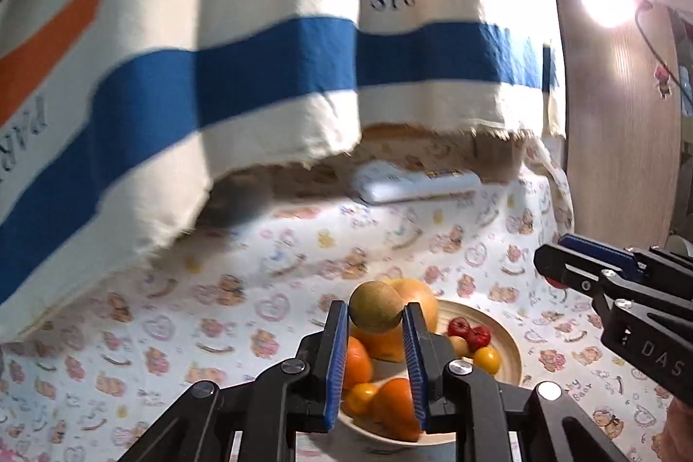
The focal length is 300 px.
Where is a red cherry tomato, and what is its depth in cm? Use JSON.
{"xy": [477, 339], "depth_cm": 26.9}
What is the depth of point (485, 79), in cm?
24.1
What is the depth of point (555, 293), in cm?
40.8
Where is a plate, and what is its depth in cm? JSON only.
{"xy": [509, 372], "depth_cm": 23.2}
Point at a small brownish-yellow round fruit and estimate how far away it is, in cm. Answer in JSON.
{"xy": [374, 302], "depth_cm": 11.7}
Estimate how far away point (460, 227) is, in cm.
35.3
